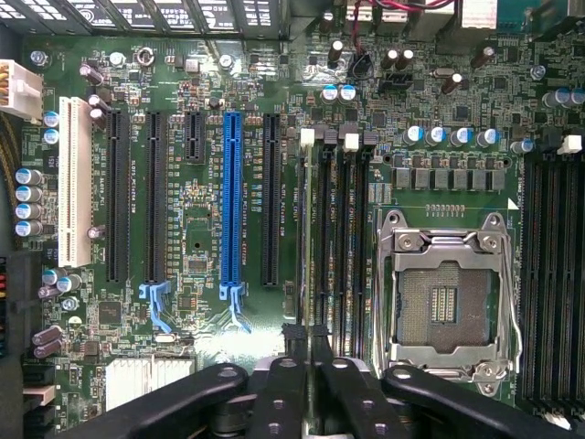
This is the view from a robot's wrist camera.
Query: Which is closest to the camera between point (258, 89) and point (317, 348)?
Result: point (317, 348)
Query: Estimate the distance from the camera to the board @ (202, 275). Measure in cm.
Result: around 19.8cm
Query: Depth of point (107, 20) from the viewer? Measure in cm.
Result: around 18.1cm
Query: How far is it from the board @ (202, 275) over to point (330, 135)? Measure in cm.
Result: around 10.1cm
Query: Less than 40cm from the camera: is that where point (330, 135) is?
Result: yes
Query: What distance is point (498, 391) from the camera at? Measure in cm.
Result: around 20.3cm
